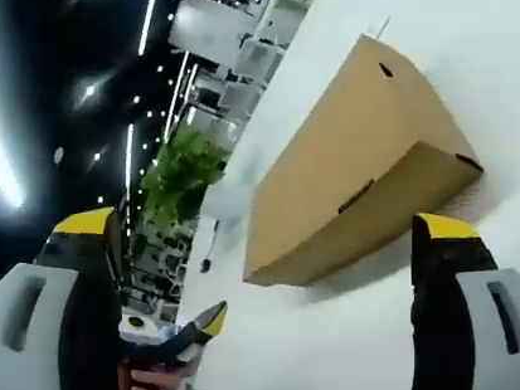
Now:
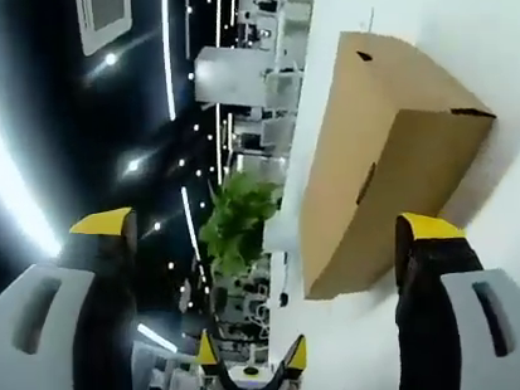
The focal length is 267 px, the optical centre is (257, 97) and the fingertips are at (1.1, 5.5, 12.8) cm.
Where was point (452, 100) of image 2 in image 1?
[455, 142]
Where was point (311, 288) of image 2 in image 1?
[254, 273]
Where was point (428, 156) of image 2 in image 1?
[419, 187]
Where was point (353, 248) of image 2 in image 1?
[314, 248]
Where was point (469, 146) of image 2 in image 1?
[454, 187]
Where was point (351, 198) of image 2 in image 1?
[334, 205]
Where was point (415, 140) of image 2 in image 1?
[417, 170]
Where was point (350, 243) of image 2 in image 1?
[315, 243]
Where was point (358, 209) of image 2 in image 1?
[337, 217]
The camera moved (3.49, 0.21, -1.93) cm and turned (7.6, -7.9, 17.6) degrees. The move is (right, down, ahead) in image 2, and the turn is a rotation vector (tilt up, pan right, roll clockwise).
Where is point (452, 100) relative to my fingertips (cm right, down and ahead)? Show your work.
Match in image 1: (455, 142)
Lens distortion: too large to triangulate
Depth: about 14.6 cm
Right of the camera: about 13.3 cm
Down from the camera: about 0.2 cm
Offset = (right, down, depth) - fingertips = (13.3, 0.2, 14.6) - (1.1, 5.5, 12.8) = (12.2, -5.3, 1.8) cm
Between the fingers? no
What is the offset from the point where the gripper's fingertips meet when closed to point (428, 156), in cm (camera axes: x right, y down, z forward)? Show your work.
Match in image 1: (419, 187)
Lens distortion: too large to triangulate
Depth: about 14.7 cm
Right of the camera: about 11.3 cm
Down from the camera: about 3.9 cm
Offset = (right, down, depth) - fingertips = (11.3, 3.9, 14.7) - (1.1, 5.5, 12.8) = (10.2, -1.6, 1.9) cm
Between the fingers? no
